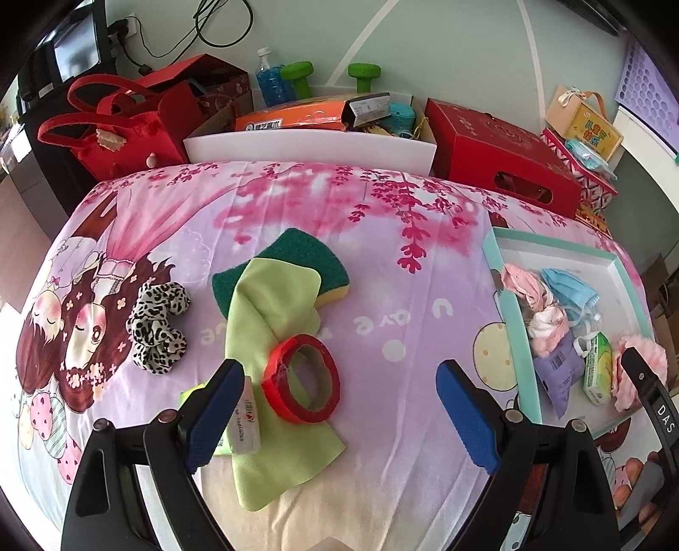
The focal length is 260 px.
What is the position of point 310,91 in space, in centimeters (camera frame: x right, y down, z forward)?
(-6.5, -46.8, 47.6)

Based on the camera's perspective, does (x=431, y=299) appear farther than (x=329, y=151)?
No

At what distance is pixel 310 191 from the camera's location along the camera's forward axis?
11.72 inches

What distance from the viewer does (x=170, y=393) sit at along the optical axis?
166mm

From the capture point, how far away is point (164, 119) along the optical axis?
27.1 centimetres

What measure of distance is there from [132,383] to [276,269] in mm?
167

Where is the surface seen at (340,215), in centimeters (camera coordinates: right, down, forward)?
(0.2, -8.4, 27.8)

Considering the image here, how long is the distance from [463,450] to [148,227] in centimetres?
41.0

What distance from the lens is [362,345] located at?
0.200m

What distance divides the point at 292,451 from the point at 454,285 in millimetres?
201

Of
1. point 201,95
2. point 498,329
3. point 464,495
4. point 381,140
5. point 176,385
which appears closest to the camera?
point 464,495

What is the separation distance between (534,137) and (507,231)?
506mm

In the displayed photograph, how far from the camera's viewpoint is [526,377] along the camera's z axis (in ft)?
0.542

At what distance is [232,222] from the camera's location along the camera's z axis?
266 mm

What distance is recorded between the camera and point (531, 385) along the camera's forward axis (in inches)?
6.12

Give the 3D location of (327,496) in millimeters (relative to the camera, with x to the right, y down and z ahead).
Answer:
(-7, 139, 137)

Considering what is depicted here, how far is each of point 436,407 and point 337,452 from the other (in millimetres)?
80

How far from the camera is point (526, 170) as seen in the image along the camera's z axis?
35.3 cm

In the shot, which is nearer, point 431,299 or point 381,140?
point 431,299

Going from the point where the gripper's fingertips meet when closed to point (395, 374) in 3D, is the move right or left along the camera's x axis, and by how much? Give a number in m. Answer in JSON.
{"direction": "right", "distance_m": 0.043}

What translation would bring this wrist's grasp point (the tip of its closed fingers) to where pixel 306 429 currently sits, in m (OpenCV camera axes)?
(-0.021, 0.055, 0.021)

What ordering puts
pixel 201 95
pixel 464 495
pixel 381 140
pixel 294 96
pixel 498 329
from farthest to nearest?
pixel 294 96 → pixel 201 95 → pixel 381 140 → pixel 498 329 → pixel 464 495

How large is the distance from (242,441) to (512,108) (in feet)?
2.703

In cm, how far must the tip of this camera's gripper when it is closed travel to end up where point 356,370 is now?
6.5

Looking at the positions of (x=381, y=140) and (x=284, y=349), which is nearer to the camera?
(x=284, y=349)

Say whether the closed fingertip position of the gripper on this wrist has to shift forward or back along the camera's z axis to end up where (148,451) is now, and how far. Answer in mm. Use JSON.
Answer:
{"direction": "back", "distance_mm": 82}

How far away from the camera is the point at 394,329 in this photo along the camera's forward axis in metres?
0.209
